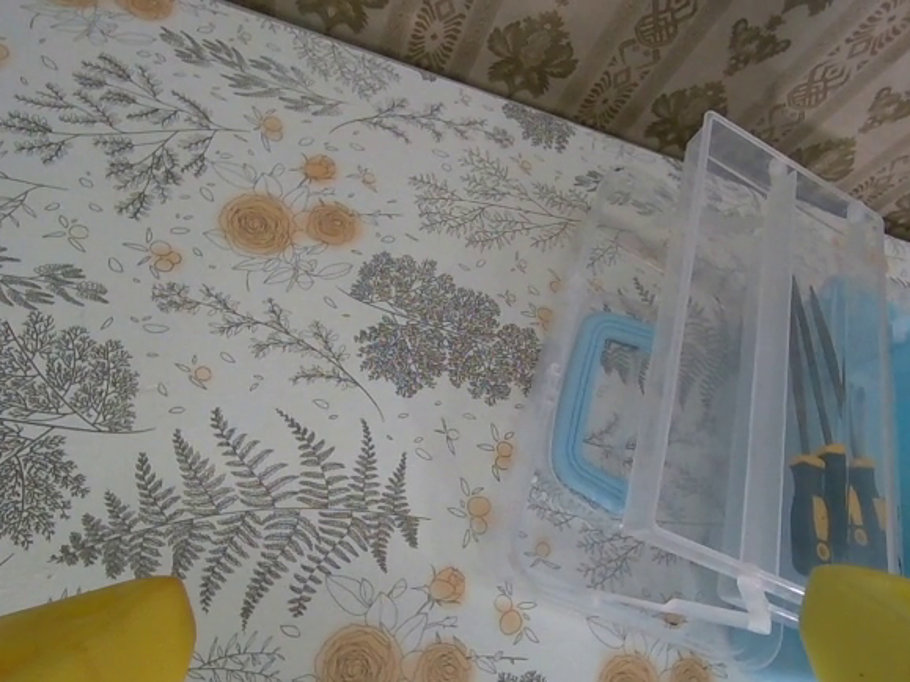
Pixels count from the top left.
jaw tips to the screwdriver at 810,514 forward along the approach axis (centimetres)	18.3
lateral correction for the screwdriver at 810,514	right
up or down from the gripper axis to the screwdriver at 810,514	down
